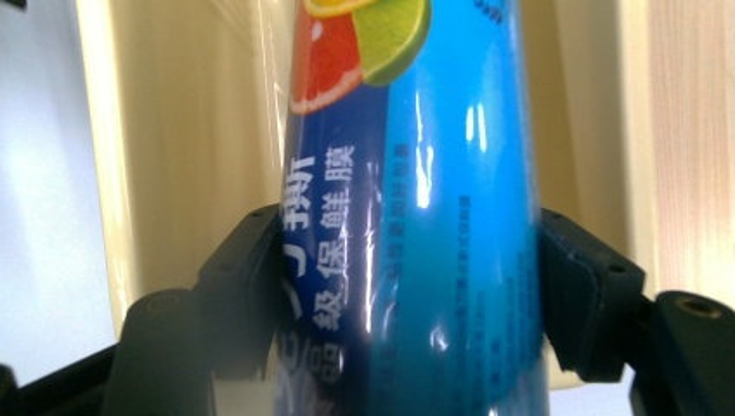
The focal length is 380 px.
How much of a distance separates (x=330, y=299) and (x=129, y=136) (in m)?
0.07

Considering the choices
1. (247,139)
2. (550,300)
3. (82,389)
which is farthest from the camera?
(247,139)

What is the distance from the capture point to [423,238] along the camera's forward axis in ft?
0.22

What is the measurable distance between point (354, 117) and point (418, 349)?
0.04 m

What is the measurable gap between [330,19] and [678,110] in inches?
12.24

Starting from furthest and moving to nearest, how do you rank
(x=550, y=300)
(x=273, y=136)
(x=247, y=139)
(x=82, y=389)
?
(x=273, y=136) > (x=247, y=139) > (x=550, y=300) > (x=82, y=389)

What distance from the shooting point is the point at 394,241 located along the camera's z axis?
67 mm

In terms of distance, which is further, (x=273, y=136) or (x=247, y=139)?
(x=273, y=136)

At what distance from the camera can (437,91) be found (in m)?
0.07

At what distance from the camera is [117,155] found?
0.09 meters

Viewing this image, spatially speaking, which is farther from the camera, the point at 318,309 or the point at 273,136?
the point at 273,136

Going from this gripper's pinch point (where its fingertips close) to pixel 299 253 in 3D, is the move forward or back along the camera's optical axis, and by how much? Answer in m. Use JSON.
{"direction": "back", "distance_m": 0.038}

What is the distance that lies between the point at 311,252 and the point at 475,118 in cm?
4.0

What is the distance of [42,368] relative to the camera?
26.3 cm

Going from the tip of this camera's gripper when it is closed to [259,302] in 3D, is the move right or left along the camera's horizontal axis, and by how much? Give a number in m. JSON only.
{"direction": "left", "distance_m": 0.030}

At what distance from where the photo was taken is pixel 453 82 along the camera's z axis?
7.0 centimetres

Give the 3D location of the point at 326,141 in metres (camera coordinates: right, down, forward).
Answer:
(-0.008, -0.013, 0.072)

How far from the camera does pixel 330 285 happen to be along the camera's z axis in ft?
0.23

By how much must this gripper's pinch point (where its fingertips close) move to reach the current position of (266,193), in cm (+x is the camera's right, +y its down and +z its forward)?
(-7.5, -1.6, 13.5)

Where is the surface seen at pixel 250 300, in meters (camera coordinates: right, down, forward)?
(-0.022, 0.017, 0.070)

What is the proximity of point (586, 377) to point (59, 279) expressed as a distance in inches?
12.53

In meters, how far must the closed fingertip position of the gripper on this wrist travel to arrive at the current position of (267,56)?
0.19

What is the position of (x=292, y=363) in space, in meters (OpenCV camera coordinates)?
(-0.014, 0.030, 0.073)

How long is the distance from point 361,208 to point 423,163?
0.01 meters

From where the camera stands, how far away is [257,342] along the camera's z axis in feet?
0.24

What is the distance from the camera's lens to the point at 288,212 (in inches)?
3.06

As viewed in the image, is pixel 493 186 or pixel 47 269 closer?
pixel 493 186
